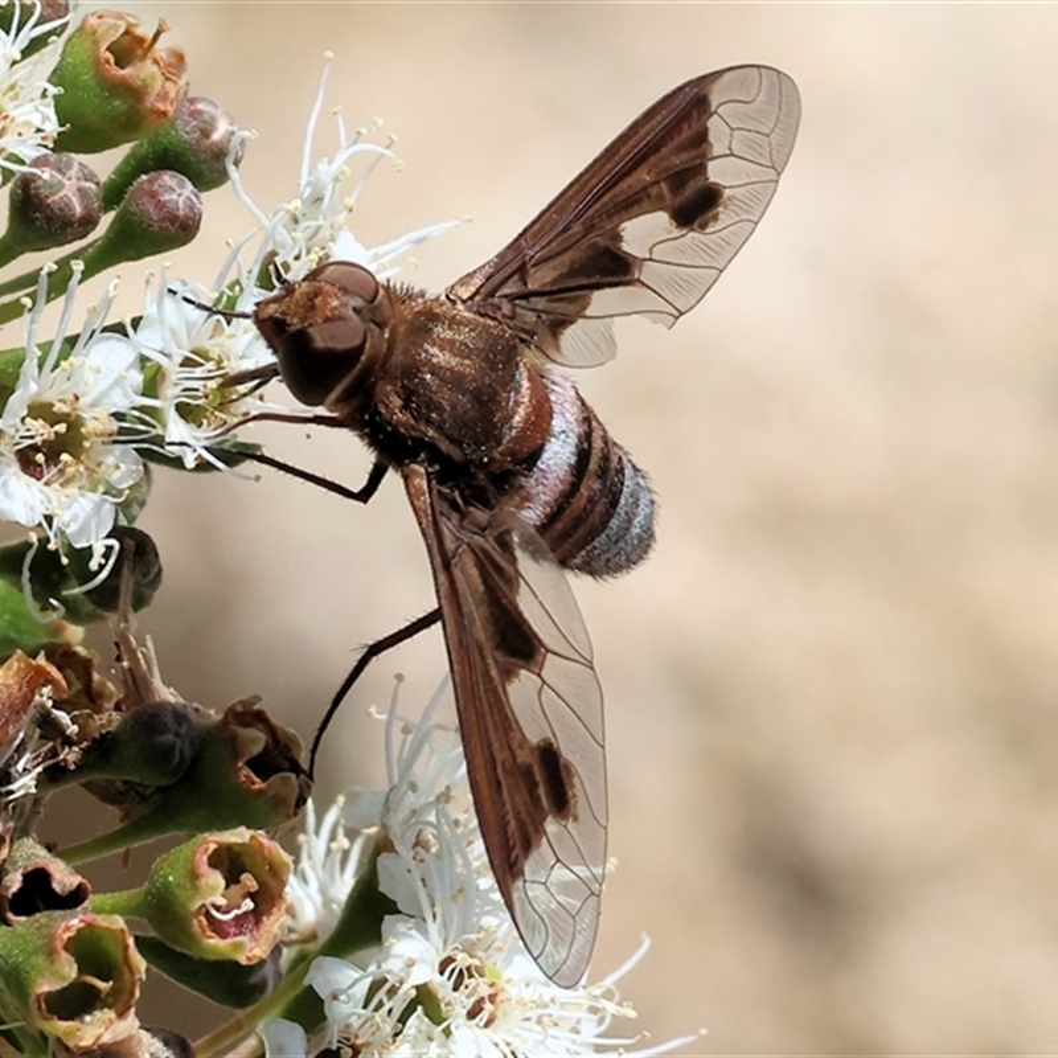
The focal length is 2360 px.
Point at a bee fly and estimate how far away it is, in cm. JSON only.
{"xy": [538, 456], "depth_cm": 5.5}
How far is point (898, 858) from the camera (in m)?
0.071
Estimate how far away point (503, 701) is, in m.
0.049
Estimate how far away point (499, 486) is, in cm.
5.4
